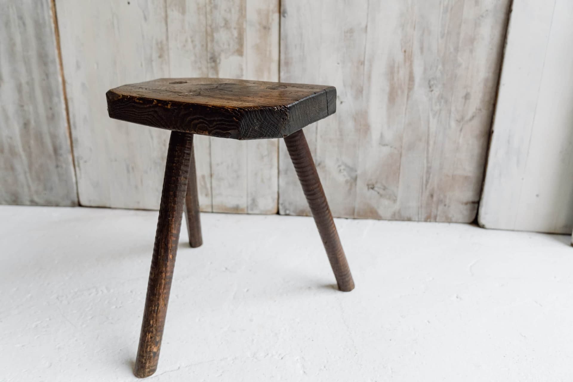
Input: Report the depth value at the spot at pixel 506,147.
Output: I'd say 146.0 centimetres.
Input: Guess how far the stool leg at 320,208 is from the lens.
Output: That's 114.3 centimetres.
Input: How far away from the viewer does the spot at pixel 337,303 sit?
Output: It's 117.8 centimetres away.
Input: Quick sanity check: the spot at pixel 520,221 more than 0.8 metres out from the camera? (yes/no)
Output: Yes.
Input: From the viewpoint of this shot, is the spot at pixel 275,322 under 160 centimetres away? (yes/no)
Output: Yes.
